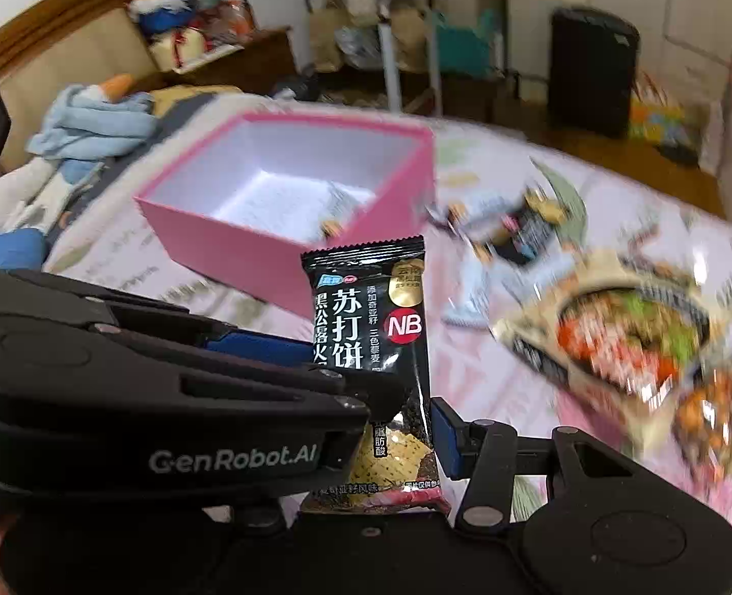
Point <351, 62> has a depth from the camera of 156.2 cm.
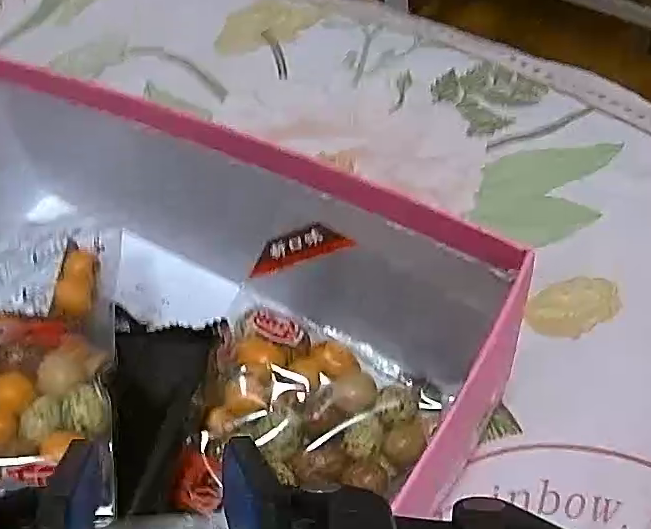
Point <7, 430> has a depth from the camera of 21.3 cm.
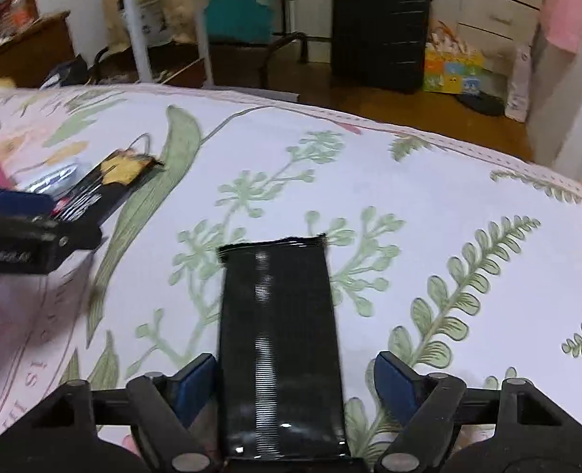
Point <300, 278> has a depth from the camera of 17.6 cm.
